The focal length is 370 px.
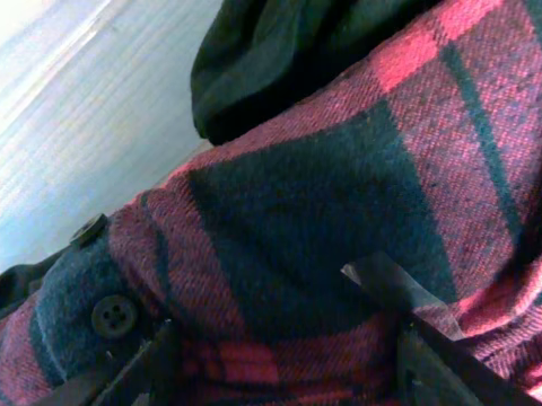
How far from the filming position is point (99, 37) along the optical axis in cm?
18.7

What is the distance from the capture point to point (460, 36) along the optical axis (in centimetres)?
7.8

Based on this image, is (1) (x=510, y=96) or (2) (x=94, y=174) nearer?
(1) (x=510, y=96)

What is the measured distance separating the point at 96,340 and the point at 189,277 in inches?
1.02

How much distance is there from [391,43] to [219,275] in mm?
67

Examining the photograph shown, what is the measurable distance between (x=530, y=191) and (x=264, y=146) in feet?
0.201

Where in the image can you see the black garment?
[288, 56]

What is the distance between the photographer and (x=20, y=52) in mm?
196

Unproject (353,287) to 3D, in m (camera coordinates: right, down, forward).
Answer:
(0.020, 0.020, 0.087)

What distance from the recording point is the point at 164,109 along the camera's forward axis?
18.3cm

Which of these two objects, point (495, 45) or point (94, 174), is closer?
point (495, 45)

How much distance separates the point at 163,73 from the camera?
0.183 metres

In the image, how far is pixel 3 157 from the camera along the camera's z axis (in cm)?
20.1

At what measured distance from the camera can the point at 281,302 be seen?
0.087 m

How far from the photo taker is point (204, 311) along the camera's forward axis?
0.088 metres

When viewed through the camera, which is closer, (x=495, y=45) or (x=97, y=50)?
(x=495, y=45)

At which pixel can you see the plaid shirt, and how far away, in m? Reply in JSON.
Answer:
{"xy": [368, 193], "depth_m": 0.081}

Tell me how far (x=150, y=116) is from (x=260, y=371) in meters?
0.140

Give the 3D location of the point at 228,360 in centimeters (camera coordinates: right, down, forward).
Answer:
(-1.0, 3.9, 9.1)
